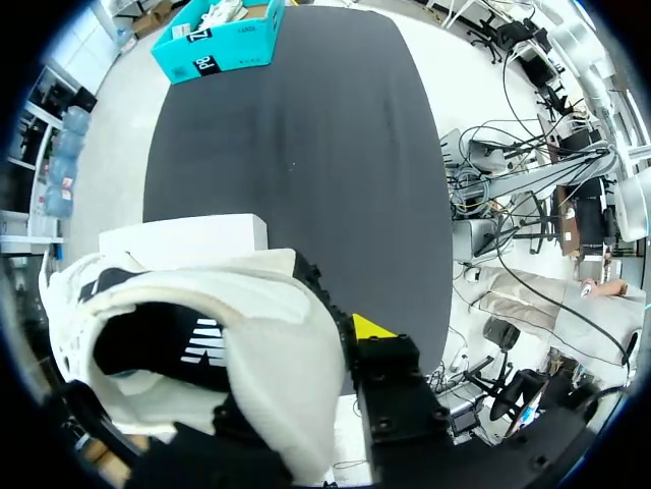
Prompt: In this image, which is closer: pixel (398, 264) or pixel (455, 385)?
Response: Pixel (398, 264)

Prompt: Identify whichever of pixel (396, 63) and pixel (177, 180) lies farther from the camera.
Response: Pixel (396, 63)

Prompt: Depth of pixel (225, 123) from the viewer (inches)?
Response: 14.6 in

